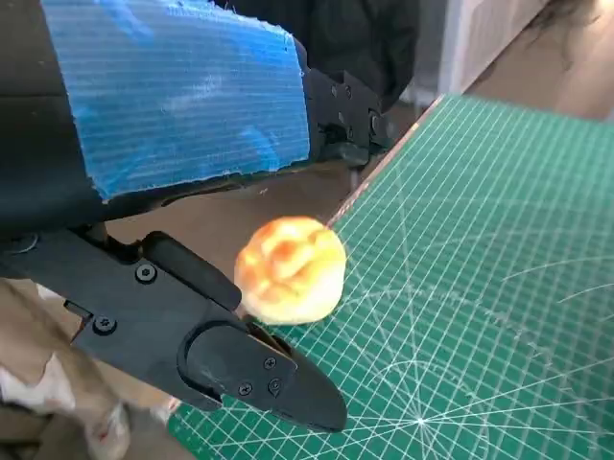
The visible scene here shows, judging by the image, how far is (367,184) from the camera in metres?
0.349

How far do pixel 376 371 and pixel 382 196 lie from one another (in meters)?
0.158

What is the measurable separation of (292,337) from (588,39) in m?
2.330

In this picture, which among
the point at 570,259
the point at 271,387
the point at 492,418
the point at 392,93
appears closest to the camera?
the point at 271,387

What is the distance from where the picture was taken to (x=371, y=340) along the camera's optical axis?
0.809ft

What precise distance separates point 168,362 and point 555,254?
0.934ft

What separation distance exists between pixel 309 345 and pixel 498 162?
0.246m

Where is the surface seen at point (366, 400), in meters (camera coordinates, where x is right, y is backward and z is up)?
(0.036, -0.222, -0.100)

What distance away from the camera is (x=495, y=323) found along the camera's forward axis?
244 millimetres

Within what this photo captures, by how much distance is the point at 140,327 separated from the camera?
0.081 m

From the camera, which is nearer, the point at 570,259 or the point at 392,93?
the point at 570,259

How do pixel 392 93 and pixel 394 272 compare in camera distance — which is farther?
pixel 392 93

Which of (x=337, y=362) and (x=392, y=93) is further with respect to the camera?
(x=392, y=93)

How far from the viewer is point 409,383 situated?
22.5 centimetres

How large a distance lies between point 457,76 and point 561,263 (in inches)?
59.06

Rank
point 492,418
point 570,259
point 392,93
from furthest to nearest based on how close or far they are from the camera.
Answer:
1. point 392,93
2. point 570,259
3. point 492,418

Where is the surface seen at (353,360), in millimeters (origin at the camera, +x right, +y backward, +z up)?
(30, -239, -82)

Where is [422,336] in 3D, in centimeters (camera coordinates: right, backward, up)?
(7.6, -24.4, -6.8)

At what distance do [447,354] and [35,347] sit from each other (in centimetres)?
63.1

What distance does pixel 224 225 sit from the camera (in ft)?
4.356

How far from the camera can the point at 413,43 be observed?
1.103 metres

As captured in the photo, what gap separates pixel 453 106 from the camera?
0.418 m

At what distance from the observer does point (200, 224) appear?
4.410 feet
